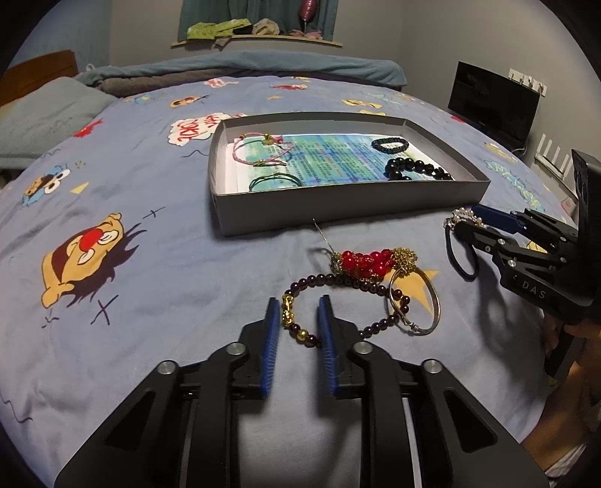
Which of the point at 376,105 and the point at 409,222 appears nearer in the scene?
the point at 409,222

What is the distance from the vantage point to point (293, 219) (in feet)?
0.536

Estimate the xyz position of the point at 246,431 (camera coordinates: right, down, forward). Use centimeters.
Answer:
(-2.4, 8.2, 7.7)

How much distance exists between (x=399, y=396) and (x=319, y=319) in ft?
0.218

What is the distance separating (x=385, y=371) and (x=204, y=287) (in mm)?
104

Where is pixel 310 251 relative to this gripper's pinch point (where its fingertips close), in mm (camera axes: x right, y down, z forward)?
(6, -33, 21)

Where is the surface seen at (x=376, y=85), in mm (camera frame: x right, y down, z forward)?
(418, -900, 1002)

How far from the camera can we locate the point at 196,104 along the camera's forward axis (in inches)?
17.60

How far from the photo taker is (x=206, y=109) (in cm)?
40.5

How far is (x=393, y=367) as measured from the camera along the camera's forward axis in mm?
67

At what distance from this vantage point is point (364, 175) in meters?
0.233

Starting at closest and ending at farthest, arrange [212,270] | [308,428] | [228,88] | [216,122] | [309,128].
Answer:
[308,428] < [212,270] < [309,128] < [216,122] < [228,88]

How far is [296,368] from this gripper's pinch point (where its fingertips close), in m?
0.038

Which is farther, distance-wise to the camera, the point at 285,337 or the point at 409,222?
the point at 409,222

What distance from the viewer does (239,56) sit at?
0.794 m

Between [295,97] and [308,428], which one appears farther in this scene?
[295,97]

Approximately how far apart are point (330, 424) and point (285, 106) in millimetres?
515

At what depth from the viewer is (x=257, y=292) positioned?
0.127m

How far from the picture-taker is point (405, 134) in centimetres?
32.5

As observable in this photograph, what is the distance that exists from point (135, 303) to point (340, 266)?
4.93 inches

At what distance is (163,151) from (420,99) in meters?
2.245

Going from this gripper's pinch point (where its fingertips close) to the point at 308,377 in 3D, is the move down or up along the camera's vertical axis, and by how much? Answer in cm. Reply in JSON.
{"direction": "down", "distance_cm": 2.7}

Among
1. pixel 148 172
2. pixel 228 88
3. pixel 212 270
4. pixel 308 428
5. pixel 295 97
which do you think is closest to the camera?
pixel 308 428

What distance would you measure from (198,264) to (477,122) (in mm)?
1848

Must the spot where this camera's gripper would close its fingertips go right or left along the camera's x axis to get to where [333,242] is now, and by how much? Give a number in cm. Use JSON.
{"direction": "right", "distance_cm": 2.2}

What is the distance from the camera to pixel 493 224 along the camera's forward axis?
170 millimetres

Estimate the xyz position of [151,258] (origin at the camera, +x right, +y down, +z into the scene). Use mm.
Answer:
(-101, 7, 133)
